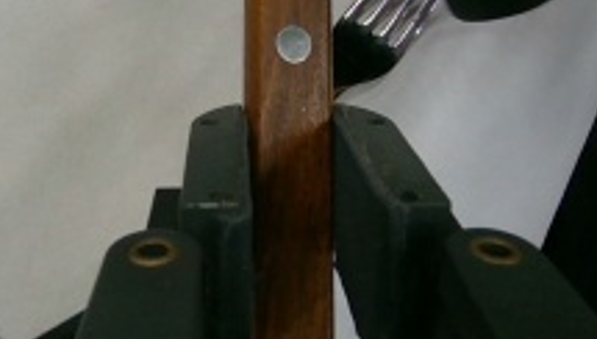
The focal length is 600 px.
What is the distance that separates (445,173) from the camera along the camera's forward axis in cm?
19.7

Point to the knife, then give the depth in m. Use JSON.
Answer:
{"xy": [290, 101], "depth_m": 0.090}

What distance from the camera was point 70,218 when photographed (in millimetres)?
165

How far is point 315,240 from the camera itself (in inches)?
3.55

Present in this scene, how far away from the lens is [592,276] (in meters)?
0.257

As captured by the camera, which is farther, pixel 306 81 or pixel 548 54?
pixel 548 54

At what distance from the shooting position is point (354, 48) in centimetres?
20.1

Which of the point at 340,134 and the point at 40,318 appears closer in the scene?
the point at 340,134

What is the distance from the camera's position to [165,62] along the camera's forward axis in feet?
0.613

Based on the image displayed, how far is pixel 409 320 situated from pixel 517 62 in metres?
0.169

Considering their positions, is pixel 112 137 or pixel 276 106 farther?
pixel 112 137

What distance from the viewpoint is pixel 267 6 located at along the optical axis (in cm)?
8.9

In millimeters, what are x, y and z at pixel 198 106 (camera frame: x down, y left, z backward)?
(-20, 31, -185)

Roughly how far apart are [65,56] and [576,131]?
6.71 inches

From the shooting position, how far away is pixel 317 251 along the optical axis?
0.090 m

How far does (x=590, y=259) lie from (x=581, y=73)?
82 millimetres

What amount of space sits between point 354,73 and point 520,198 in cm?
6.6

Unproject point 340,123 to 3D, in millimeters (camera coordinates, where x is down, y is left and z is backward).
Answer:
(-7, -6, -90)
